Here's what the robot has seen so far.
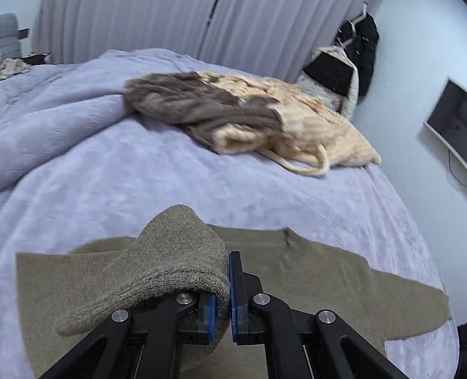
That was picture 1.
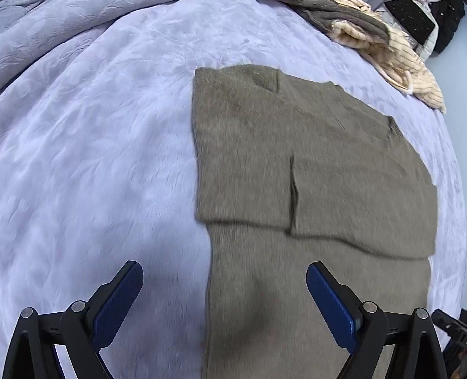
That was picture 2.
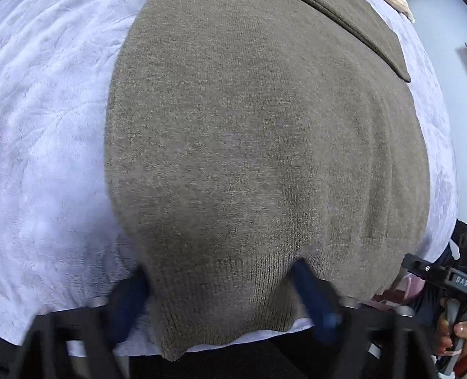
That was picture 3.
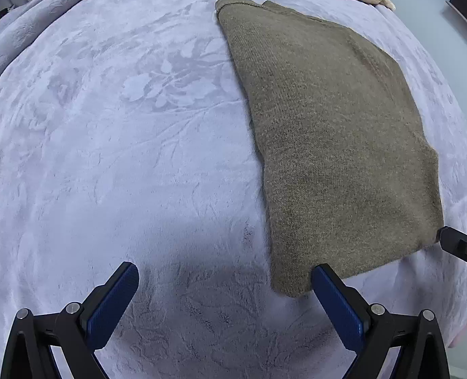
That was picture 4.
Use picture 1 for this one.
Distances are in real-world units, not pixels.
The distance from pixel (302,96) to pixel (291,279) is 75.1 centimetres.
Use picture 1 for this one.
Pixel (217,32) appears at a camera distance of 117.6 centimetres.
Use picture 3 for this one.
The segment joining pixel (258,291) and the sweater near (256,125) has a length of 9.0 centimetres.
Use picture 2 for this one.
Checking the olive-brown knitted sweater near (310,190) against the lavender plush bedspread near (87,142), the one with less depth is the lavender plush bedspread.
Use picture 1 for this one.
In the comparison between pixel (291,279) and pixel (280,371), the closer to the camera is pixel (280,371).
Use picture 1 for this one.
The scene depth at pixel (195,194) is 32.3 centimetres.
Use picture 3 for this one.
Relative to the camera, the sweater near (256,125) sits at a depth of 10.7 centimetres.
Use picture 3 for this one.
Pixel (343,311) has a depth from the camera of 6.1 centimetres.
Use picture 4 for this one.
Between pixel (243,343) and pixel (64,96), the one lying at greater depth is pixel (64,96).
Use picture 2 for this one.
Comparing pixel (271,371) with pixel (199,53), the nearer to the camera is pixel (271,371).
